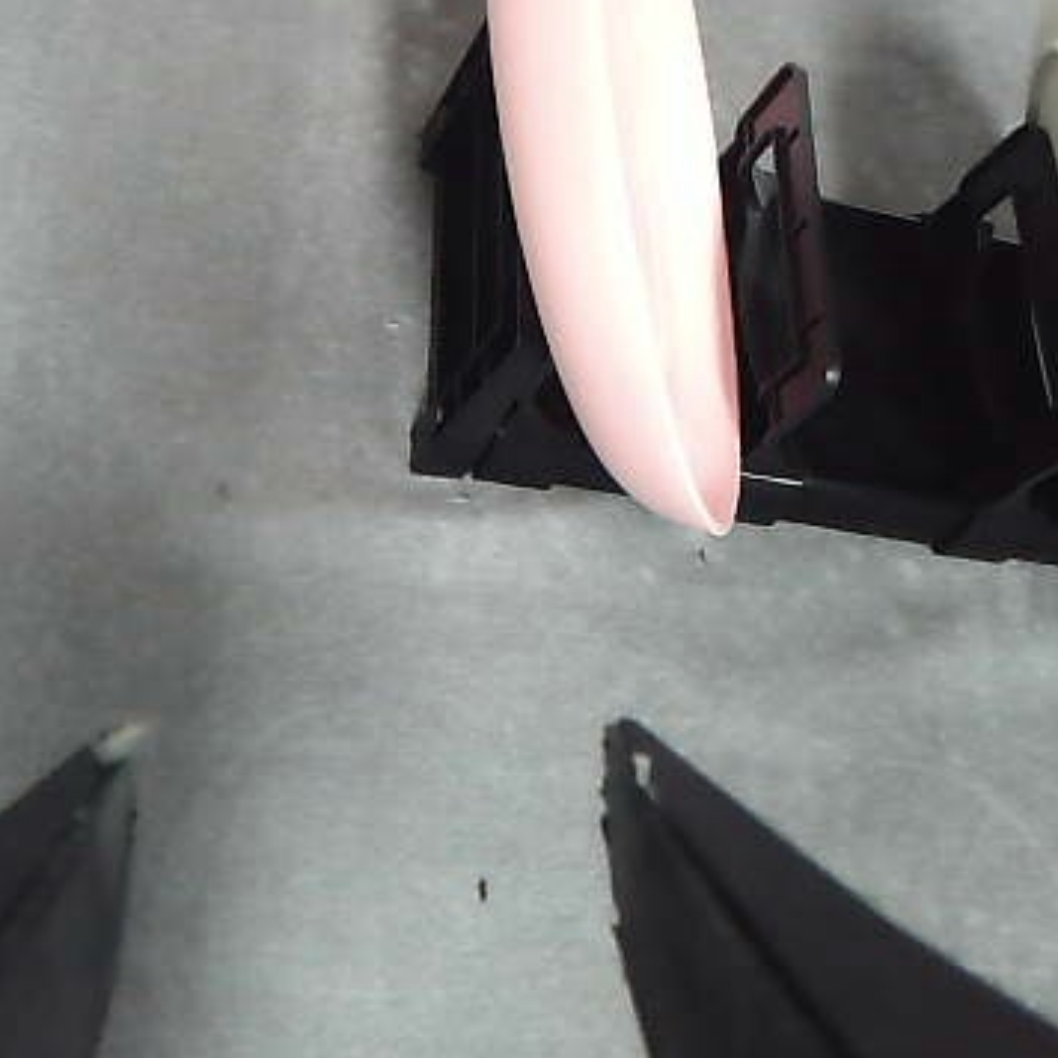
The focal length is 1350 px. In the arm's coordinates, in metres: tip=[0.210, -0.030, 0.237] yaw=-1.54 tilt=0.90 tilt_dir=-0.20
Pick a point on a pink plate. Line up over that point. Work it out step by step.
Pink plate: pixel (604, 108)
Spot straight below the gripper: (113, 1024)
Error right in the image ≈ 0.059 m
Error up in the image ≈ 0.142 m
Image right, in the arm's axes = (cos(yaw), sin(yaw)) = (cos(-1.54), sin(-1.54)) = (0.031, -1.000)
Image up, in the arm's axes = (-sin(yaw), cos(yaw)) = (1.000, 0.031)
Move = error right × image right + error up × image up = 0.059 × (0.031, -1.000) + 0.142 × (1.000, 0.031) = (0.144, -0.055) m
New position = tip + move = (0.210, -0.030) + (0.144, -0.055) = (0.354, -0.085) m
Length of the move = √(0.144² + (-0.055)²) = 0.154 m
Lined up already (within 0.02 m)? 0.154 ≥ 0.02, so no
